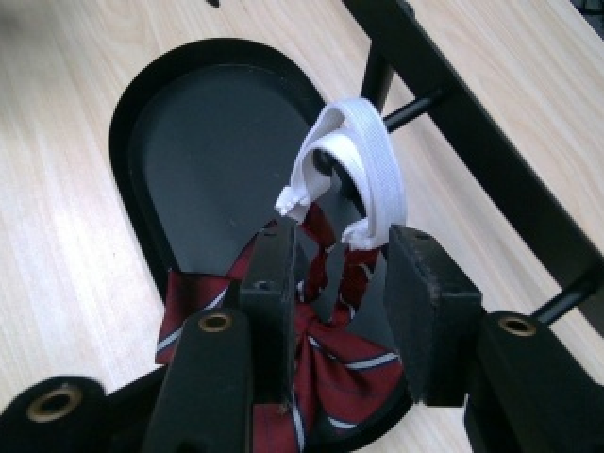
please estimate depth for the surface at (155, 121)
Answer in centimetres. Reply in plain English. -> Seen from the camera, the surface at (155, 121) lies at a depth of 32.2 centimeters.
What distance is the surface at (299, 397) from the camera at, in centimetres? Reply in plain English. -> The camera sees the surface at (299, 397) at a depth of 23.4 centimeters.
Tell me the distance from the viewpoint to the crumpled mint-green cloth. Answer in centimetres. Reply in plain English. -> I don't see any crumpled mint-green cloth in this image.
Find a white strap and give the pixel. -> (363, 161)
